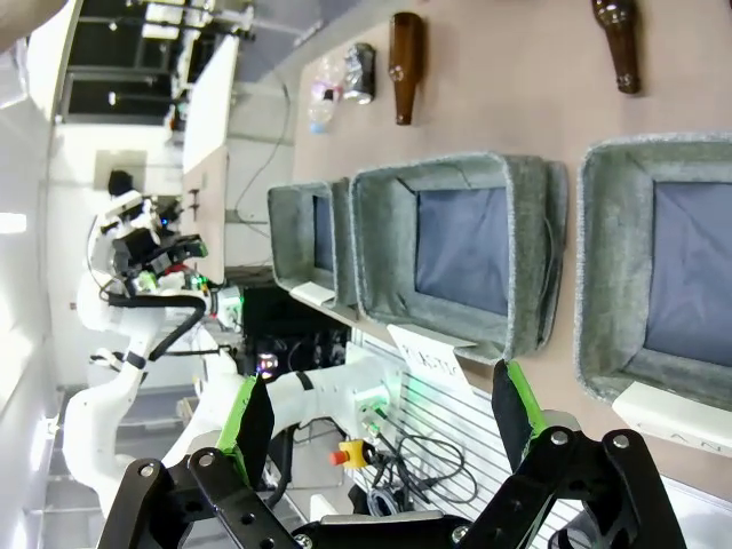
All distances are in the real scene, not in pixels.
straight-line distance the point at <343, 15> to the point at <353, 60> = 195 centimeters.
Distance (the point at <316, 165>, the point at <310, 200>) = 9 centimeters.
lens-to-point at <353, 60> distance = 70 centimeters.
